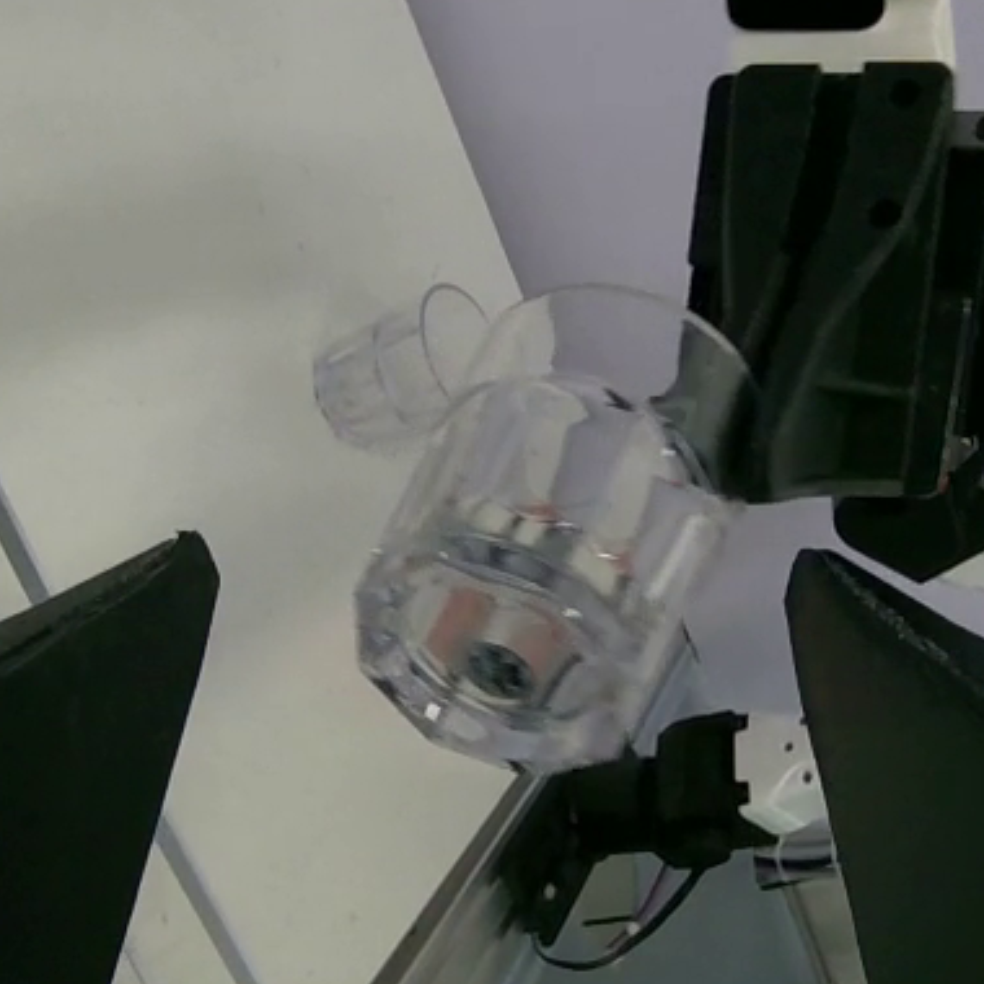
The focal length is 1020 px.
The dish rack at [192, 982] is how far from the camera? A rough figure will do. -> 431 mm
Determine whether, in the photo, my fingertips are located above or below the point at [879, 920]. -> above
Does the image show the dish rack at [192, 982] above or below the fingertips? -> below
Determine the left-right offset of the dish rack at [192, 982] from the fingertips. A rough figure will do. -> left by 142 mm
